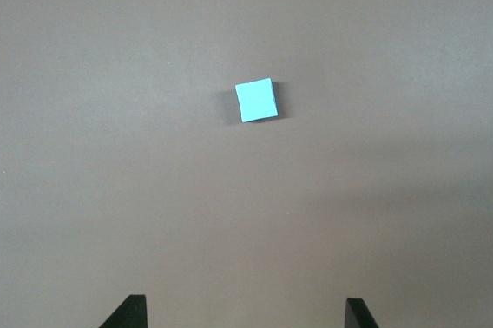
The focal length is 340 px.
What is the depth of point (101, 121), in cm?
60.9
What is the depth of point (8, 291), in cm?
68.7
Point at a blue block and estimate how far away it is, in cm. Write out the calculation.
Pixel: (256, 95)
Edges: (253, 82), (260, 118)
Span in pixels = sqrt((260 - 253)^2 + (118 - 82)^2) = 37 px
Physical span: about 5.9 cm
Distance from the camera = focal length * physical span / span in pixels = 340 * 5.9 / 37 = 54.2 cm
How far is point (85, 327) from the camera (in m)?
0.70
